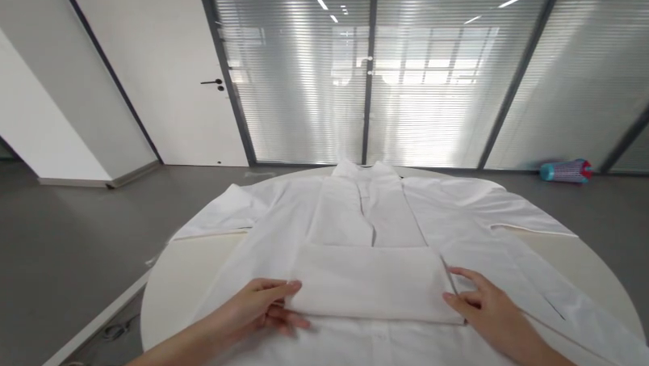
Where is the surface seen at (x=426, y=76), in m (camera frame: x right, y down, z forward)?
(2.853, -3.925, 6.946)

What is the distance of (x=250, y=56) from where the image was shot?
5.075 metres

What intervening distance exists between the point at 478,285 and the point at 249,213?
45.7 cm

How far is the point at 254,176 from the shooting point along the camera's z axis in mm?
2438

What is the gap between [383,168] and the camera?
0.736m

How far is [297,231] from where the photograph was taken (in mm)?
513

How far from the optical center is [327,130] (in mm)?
5143

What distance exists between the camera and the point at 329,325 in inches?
12.97

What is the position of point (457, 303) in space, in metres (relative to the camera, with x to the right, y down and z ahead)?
(0.174, 0.208, 0.318)

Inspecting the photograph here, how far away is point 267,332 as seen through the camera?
328mm

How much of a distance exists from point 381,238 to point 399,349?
0.216 m

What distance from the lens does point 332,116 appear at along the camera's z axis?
5223mm

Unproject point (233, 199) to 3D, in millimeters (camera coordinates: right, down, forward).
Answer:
(-215, 51, 631)

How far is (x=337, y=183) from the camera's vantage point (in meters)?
0.674
